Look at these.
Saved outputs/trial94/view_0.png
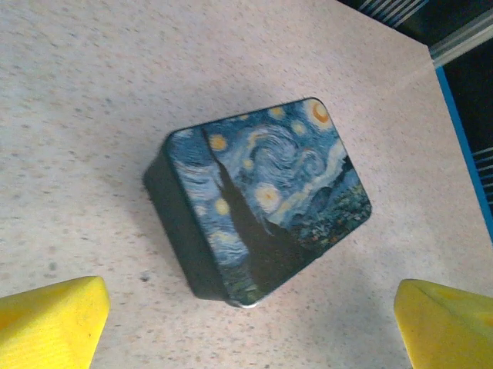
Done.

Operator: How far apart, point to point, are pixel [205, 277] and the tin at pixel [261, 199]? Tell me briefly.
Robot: I'd say 70 millimetres.
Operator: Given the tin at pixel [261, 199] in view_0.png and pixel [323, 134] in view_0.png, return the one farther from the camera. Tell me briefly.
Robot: Pixel [323, 134] in view_0.png.
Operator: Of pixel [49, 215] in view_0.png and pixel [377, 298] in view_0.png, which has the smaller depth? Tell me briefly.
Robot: Should be pixel [49, 215] in view_0.png.
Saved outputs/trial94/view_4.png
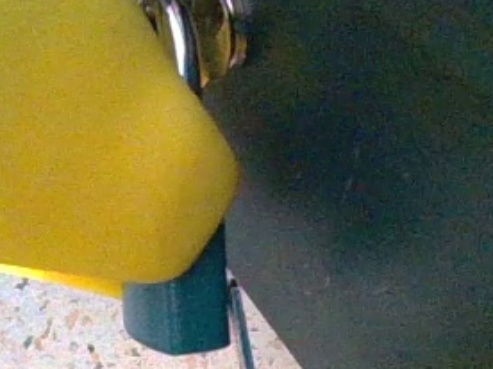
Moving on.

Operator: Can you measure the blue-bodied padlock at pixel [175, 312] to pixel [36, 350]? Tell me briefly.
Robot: Roughly 102 millimetres.
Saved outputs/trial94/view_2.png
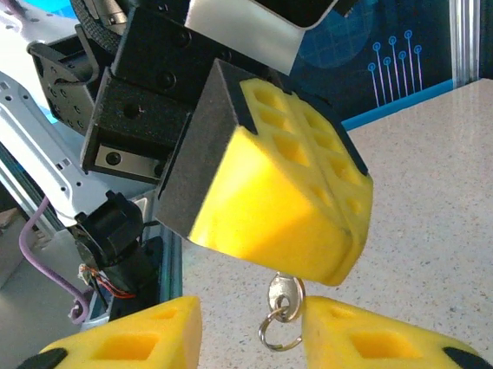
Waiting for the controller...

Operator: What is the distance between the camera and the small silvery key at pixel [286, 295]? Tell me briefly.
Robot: About 93 millimetres from the camera.
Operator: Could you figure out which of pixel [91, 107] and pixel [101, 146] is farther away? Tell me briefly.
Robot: Pixel [91, 107] is deeper.
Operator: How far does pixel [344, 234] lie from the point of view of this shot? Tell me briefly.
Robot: 77 millimetres.
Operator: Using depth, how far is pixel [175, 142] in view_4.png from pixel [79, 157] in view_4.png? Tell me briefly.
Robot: Looks like 12 millimetres.
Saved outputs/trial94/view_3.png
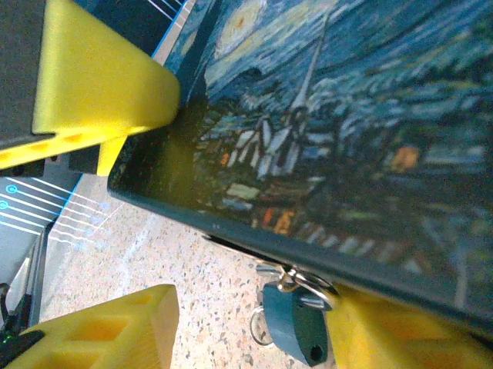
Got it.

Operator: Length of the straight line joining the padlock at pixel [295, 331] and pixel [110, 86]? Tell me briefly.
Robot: They're about 90 millimetres apart.
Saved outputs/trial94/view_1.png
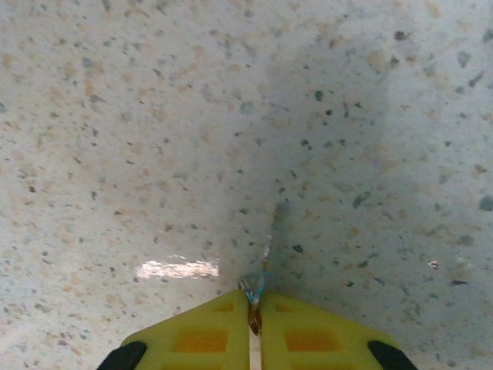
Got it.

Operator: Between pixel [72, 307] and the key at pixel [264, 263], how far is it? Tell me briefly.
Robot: 71 millimetres
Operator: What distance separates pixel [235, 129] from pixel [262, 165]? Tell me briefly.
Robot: Approximately 12 millimetres.
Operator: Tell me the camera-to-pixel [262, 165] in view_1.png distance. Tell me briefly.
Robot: The camera is 85 millimetres from pixel [262, 165] in view_1.png.
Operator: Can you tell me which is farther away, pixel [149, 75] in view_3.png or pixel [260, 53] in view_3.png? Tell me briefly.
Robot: I'd go with pixel [149, 75] in view_3.png.
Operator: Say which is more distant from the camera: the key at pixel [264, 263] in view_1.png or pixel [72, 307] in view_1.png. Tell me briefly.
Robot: Pixel [72, 307] in view_1.png, by depth.
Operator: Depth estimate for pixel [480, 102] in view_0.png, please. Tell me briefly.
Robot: Its depth is about 649 millimetres.
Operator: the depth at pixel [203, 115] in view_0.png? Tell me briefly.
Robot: The camera is 308 millimetres from pixel [203, 115] in view_0.png.
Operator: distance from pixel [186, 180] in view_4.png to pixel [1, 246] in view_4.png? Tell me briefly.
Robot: It comes to 22 millimetres.
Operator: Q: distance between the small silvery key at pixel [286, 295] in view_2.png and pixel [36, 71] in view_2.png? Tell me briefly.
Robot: Roughly 253 millimetres.
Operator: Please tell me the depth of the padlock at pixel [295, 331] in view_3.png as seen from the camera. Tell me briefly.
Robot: It's roughly 95 millimetres from the lens.
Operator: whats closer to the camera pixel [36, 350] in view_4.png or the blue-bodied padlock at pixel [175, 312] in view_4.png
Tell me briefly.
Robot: The blue-bodied padlock at pixel [175, 312] in view_4.png is in front.
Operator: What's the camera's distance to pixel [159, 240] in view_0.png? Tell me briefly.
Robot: About 250 millimetres from the camera.
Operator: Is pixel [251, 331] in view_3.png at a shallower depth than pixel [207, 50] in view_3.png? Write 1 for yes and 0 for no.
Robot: 0
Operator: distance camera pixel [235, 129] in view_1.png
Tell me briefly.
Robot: Its depth is about 84 millimetres.
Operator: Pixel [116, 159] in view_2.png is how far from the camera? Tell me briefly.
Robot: I'd estimate 138 millimetres.
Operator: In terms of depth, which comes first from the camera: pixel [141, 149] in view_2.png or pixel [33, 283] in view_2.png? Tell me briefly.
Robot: The closer one is pixel [141, 149] in view_2.png.
